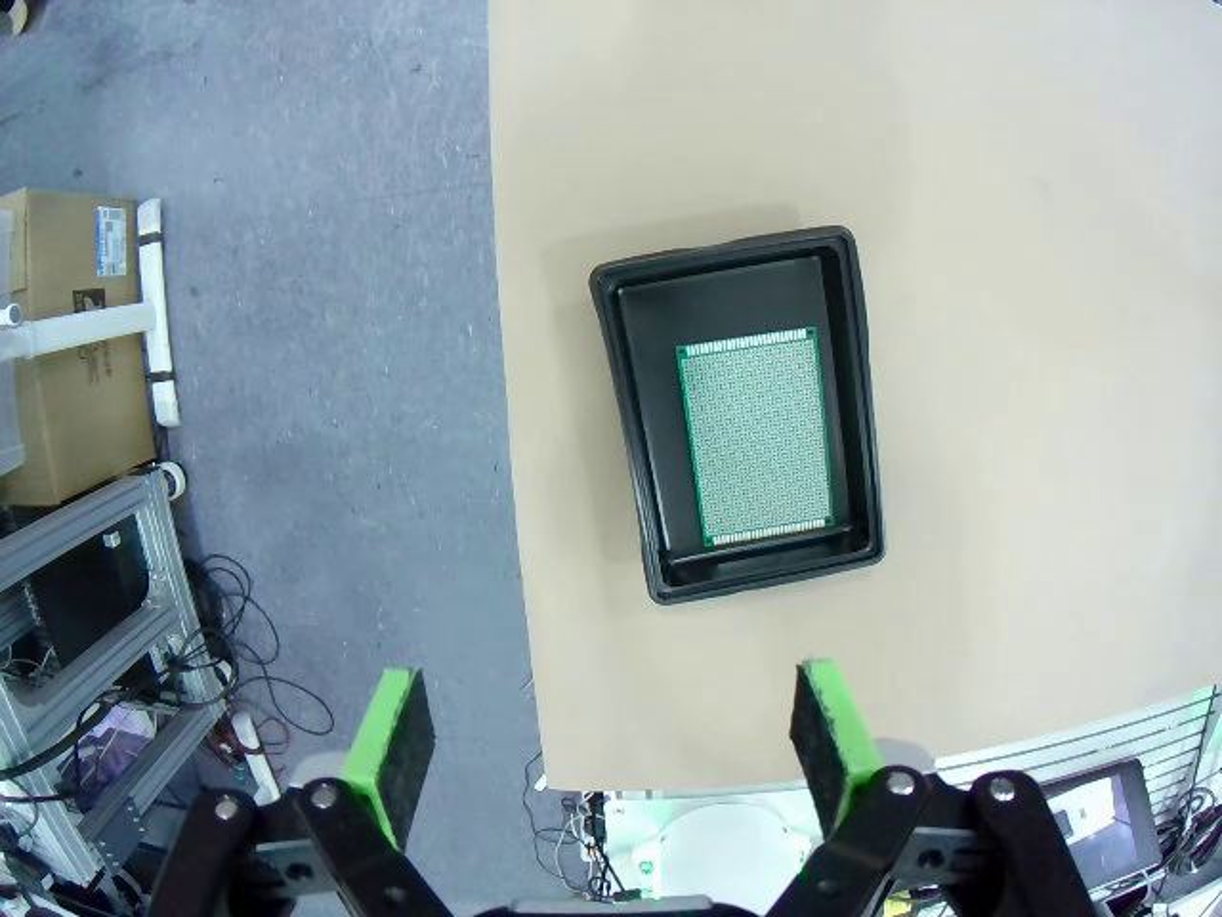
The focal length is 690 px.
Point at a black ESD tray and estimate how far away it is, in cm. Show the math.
Pixel: (631, 423)
Edge pixels: (626, 436), (869, 389)
Span in pixels = √((869 − 626)² + (436 − 389)²) = 248 px
Real span ≈ 13.3 cm
Depth = focal length × real span ÷ span in pixels = 690 × 13.3 ÷ 248 = 37.0 cm
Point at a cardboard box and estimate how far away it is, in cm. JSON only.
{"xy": [81, 425], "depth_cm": 105.6}
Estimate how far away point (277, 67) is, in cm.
110.0
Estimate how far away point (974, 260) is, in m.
0.356
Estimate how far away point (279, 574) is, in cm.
141.1
